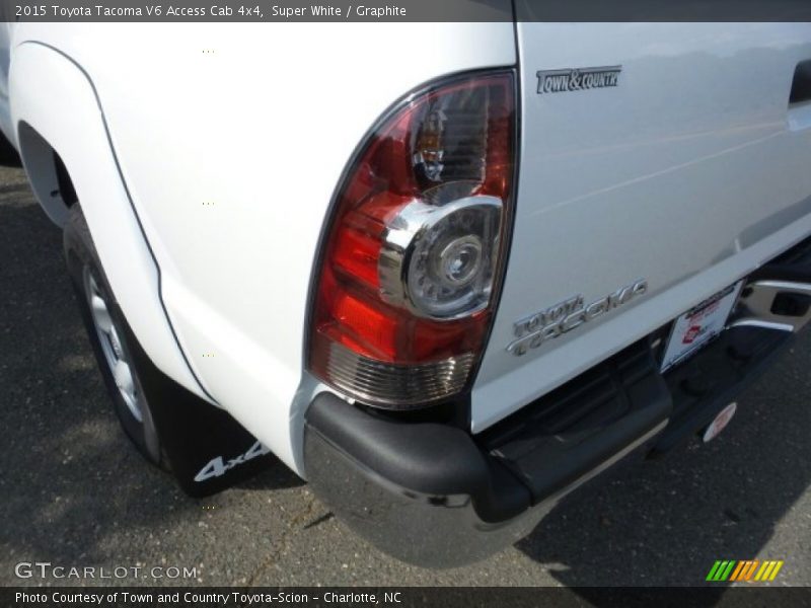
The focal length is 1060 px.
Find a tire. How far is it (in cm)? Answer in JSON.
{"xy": [112, 338], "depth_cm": 222.2}
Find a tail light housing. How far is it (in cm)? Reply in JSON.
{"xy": [418, 248], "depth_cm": 143.4}
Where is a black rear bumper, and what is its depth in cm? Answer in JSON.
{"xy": [519, 453], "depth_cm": 160.8}
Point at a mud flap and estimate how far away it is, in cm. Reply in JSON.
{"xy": [197, 435], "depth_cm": 204.7}
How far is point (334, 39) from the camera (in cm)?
141.8
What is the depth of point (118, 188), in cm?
169.7
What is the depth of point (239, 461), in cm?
212.3
